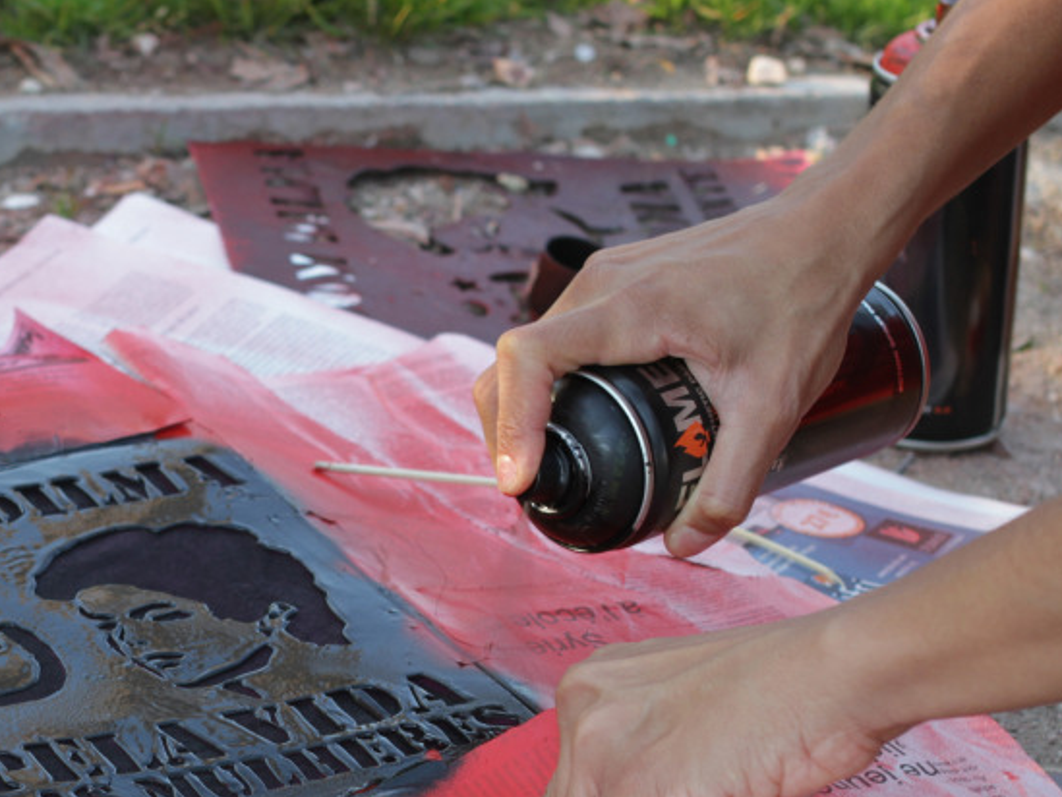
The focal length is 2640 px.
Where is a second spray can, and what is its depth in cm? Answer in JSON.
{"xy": [676, 430], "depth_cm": 91.4}
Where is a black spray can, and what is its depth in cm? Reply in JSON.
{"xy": [958, 279], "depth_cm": 121.0}
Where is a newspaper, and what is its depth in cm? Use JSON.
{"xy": [343, 728], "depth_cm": 99.4}
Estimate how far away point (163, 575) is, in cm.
106.9
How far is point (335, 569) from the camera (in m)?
1.082
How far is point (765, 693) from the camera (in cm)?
79.1
